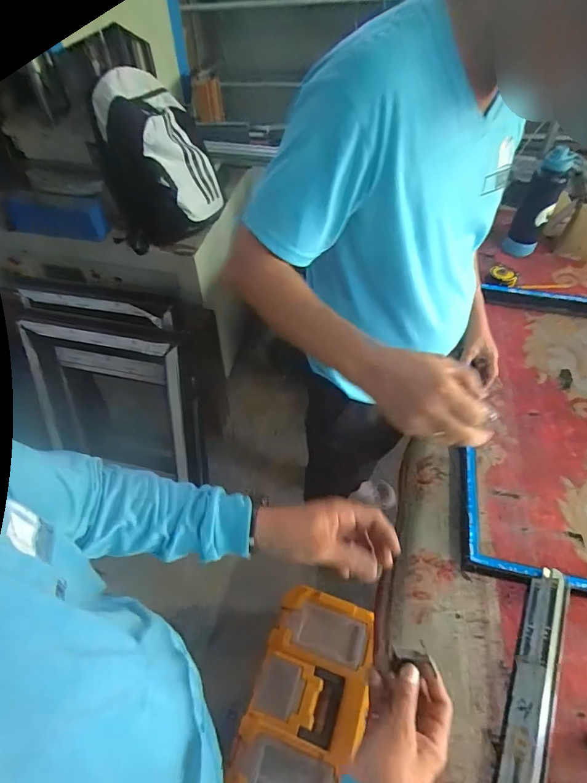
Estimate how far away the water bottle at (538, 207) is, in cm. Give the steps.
Endpoints: (567, 146), (512, 257)
True span ≈ 34.4 cm
Apparent span = √((567 - 512)² + (257 - 146)²) = 124 px
Focal length ≈ 420 px
Distance from the camera = focal length · true span / apparent span = 420 · 34.4 / 124 = 116.5 cm
